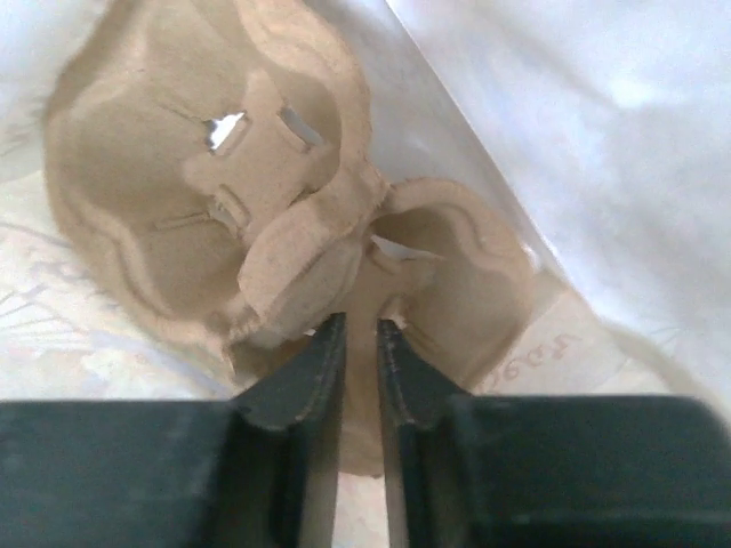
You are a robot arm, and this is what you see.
### For the brown pulp cup carrier at x=219, y=196, what's the left/right correction for the gripper?
5.4 cm to the left

### Say the depth of the brown pulp cup carrier at x=219, y=196.
~17.1 cm

